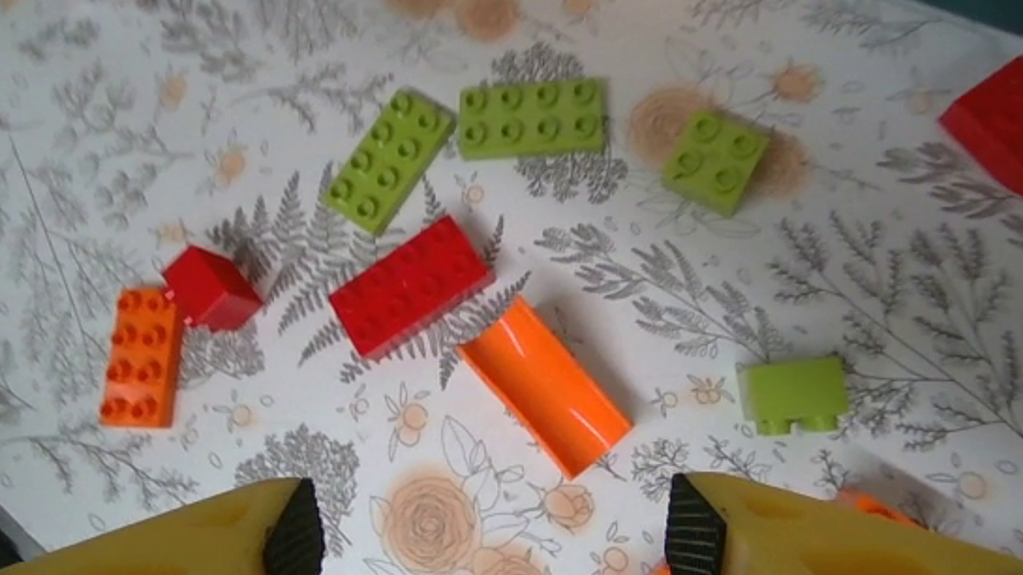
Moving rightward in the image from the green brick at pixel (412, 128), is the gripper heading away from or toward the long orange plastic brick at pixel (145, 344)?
away from
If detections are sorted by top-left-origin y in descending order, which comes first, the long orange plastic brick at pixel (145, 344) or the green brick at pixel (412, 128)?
the long orange plastic brick
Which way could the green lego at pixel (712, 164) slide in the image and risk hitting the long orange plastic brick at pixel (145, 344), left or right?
left
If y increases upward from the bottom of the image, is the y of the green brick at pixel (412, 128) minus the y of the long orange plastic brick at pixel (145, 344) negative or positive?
positive
